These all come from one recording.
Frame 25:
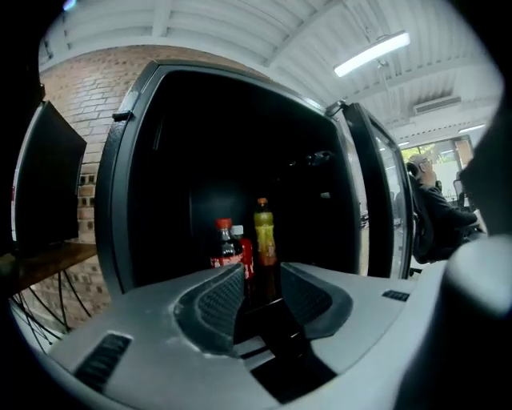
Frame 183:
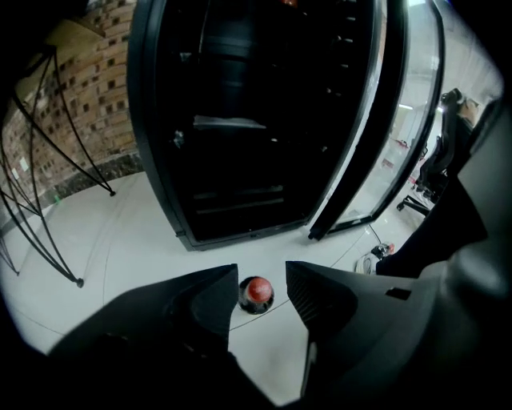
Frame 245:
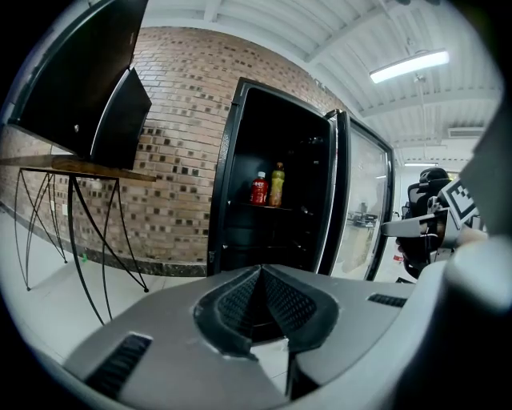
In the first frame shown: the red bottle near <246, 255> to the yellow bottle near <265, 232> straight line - 0.099m
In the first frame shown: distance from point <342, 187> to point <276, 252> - 0.280m
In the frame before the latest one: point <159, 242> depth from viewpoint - 0.312m
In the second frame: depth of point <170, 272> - 0.268m
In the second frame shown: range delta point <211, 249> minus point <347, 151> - 0.105m
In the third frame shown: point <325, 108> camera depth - 1.254m
